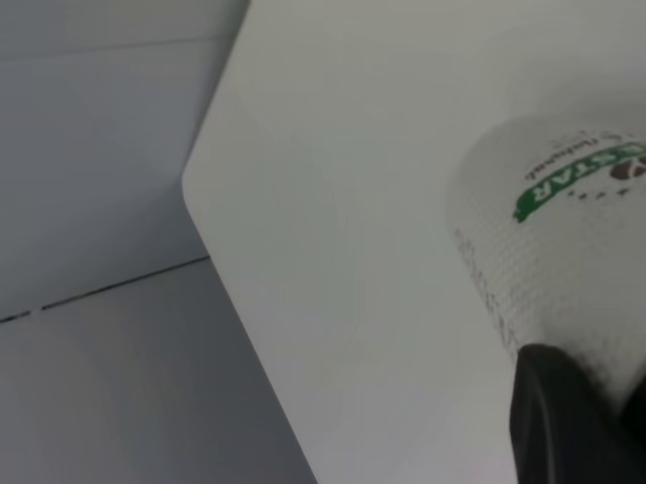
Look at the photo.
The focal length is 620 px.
Work out how far pixel 278,321 is from the camera's viewpoint. (in inches) A rough figure will do. -> approx. 21 inches
Work out how far pixel 136,189 is from the camera's viewpoint. (in inches) A rough figure will do. -> approx. 25 inches
Work out how far pixel 314,117 is from the camera's viewpoint. (in inches) A rough figure will do. -> approx. 16 inches
Work out how far pixel 188,318 is from the camera's viewpoint. (in inches) A rough figure will do. -> approx. 32 inches
Work out how far pixel 382,159 is from the camera's viewpoint. (in inches) A rough figure will do. -> approx. 15 inches
Work out how far pixel 620,31 is from the camera's viewpoint. (in inches) A rough figure will do. -> approx. 10 inches
distance camera pixel 342,143
(in inches) A rough figure will do. -> approx. 16 inches
